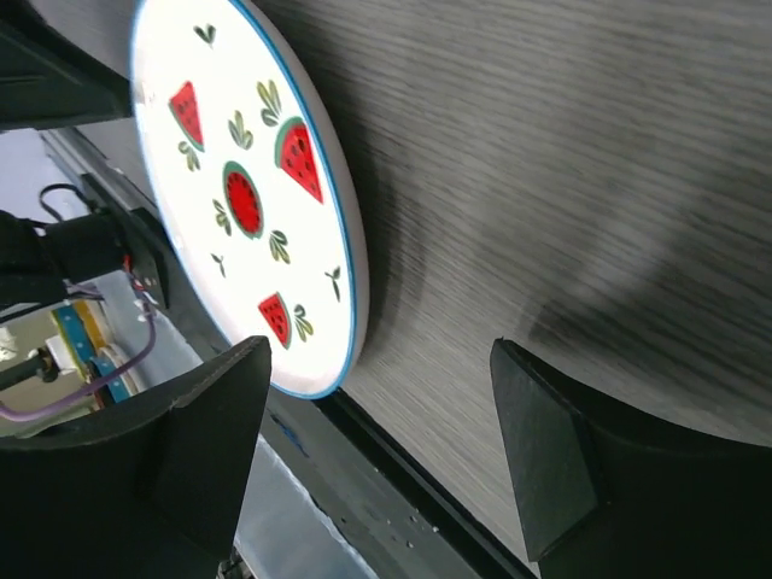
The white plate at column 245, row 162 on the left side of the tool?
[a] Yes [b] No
[a] Yes
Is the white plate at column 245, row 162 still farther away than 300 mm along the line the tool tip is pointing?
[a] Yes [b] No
[b] No
